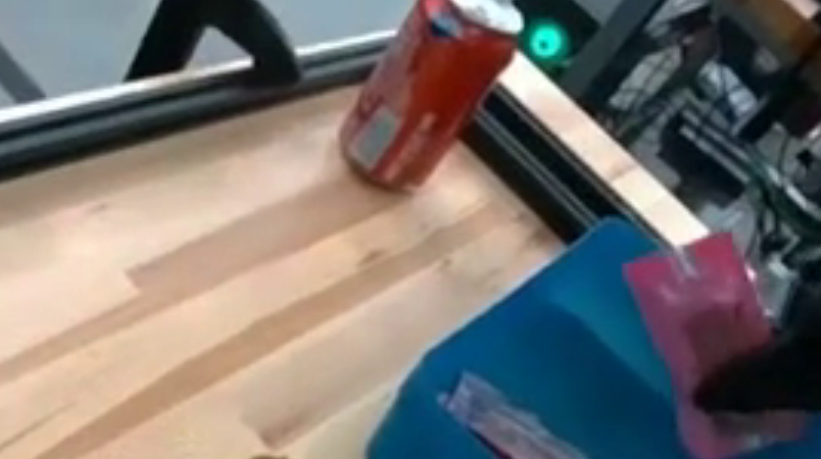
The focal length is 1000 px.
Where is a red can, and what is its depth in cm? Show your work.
Pixel: (454, 41)
Opposite edges: (384, 55), (473, 115)
Apparent size = sqrt((473 - 384)^2 + (115 - 55)^2) = 107 px
True size ≈ 6.3 cm
Depth = focal length * true size / apparent size = 1000 * 6.3 / 107 = 58.9 cm
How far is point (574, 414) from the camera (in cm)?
57.2
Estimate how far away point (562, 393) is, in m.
0.580
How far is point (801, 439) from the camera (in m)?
0.566
